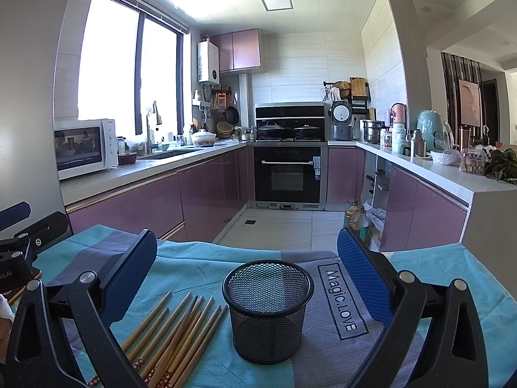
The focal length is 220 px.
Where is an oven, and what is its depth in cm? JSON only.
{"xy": [289, 172], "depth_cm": 243.3}
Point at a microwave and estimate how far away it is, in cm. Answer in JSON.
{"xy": [86, 145], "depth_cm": 78.8}
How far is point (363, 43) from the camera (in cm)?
233.0
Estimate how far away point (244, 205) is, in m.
2.574
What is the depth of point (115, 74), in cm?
144.9
